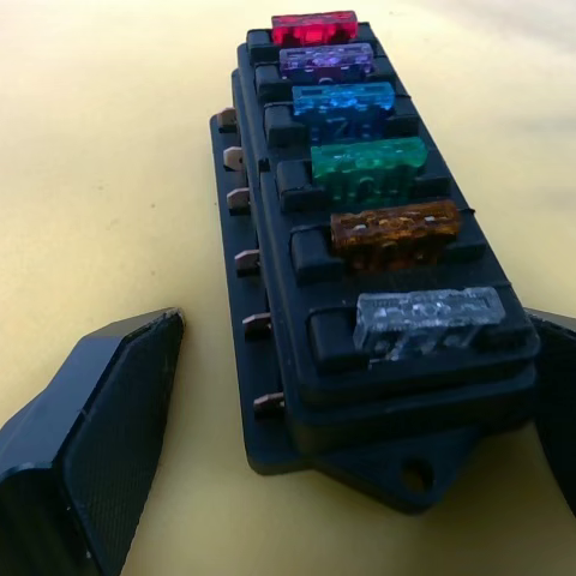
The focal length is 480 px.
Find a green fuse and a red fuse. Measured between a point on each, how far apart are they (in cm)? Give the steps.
Green fuse: at (363, 173), depth ≈ 8.7 cm
Red fuse: at (328, 27), depth ≈ 12.3 cm
Gap in the image plane ≈ 4.6 cm
Depth gap = 12.3 − 8.7 = 3.6 cm
Distance = √(gap in the image plane² + depth gap²) = √(4.6² + 3.6²) = 5.8 cm
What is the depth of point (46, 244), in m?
0.121
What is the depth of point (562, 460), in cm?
7.9
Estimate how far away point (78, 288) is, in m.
0.113
